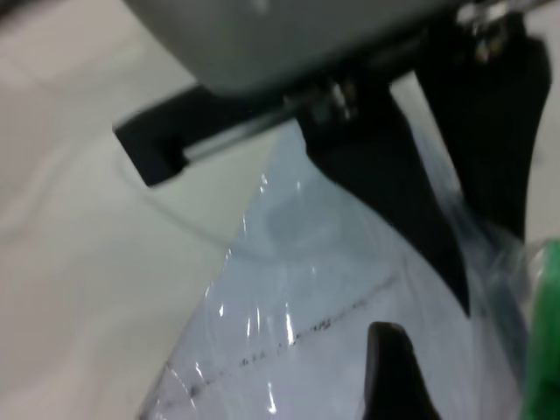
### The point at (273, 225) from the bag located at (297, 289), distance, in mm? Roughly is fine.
~42 mm

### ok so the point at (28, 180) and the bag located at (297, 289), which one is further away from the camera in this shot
The point at (28, 180)

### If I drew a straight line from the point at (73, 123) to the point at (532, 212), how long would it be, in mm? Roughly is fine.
~282 mm

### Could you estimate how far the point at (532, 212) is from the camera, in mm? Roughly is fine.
~280 mm

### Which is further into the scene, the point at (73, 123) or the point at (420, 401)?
The point at (73, 123)

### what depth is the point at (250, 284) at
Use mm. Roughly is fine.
~298 mm

